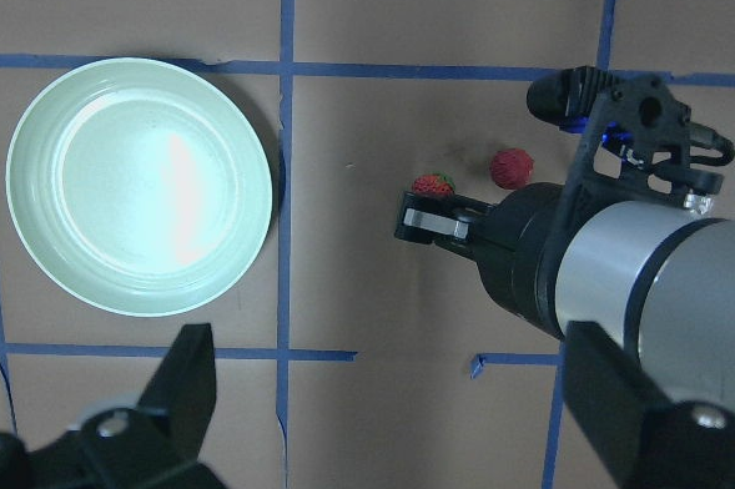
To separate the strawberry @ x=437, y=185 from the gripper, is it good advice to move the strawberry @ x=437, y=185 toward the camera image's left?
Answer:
no
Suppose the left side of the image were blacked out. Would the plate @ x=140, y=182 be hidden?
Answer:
yes
